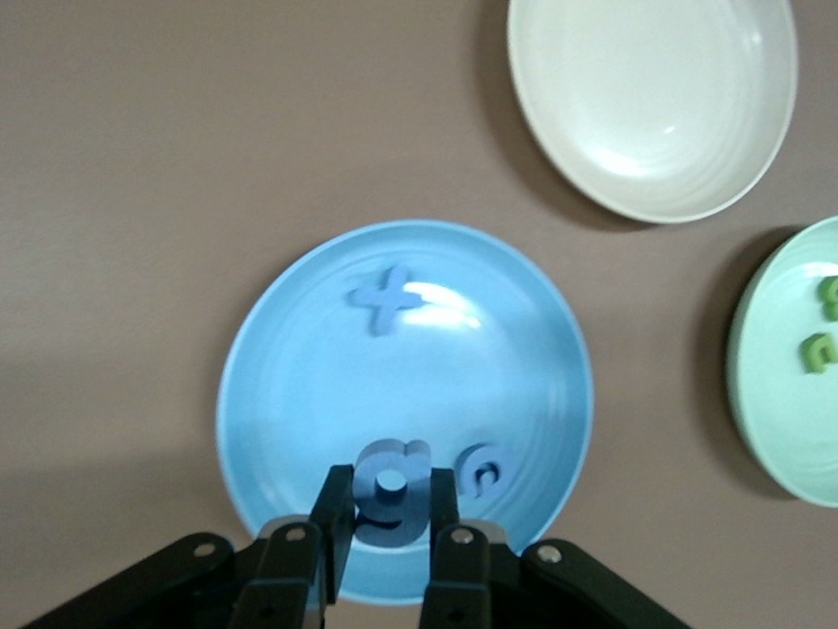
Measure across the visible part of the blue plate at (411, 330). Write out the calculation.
True size ≈ 19.4 cm
Edges: (225, 368), (593, 394)
Apparent size = sqrt((593 - 225)^2 + (394 - 368)^2) = 369 px
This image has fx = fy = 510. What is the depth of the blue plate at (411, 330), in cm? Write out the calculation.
Depth = focal length * true size / apparent size = 510 * 19.4 / 369 = 26.8 cm
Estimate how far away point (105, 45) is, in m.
0.240
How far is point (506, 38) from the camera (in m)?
0.295
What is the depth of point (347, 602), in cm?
28.1
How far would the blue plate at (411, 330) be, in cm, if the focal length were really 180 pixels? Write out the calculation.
Depth = focal length * true size / apparent size = 180 * 19.4 / 369 = 9.5 cm
